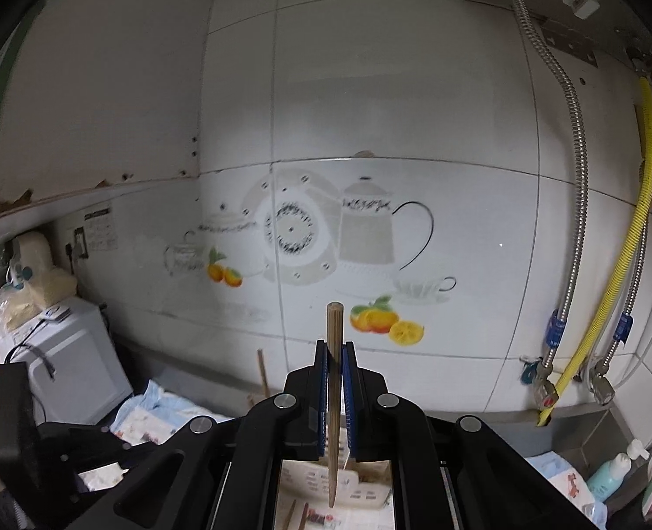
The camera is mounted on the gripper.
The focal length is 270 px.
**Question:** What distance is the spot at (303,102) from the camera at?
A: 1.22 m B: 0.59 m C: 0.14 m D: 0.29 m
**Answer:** D

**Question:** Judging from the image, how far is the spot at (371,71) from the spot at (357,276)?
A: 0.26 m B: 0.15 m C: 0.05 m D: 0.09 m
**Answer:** A

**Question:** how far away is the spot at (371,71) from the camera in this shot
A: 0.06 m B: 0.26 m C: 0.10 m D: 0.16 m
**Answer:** B

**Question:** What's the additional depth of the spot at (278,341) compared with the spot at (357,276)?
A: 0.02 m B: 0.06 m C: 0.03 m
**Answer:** B

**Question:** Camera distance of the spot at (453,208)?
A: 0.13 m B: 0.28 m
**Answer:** B

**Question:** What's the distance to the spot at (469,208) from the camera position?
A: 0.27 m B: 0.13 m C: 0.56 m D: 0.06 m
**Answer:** A

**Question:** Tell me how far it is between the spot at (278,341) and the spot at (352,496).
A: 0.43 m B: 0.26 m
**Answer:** B

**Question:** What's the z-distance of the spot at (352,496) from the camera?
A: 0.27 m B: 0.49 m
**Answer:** A

